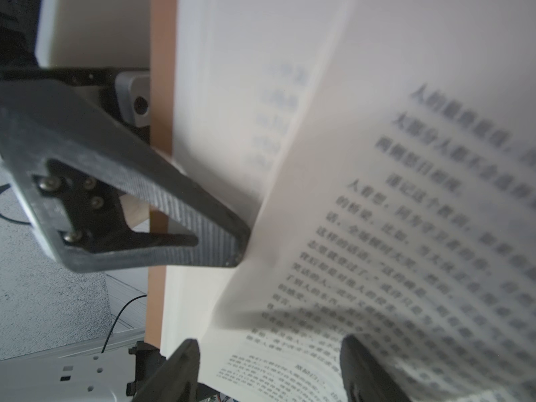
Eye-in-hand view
Range to the printed page seen at 423,239? [centimetres] Leave out the unit.

6.7

Lining up with the printed page seen at 423,239 — what's the left/right and up/down move for the gripper? [centimetres]

4.5 to the right and 5.0 up

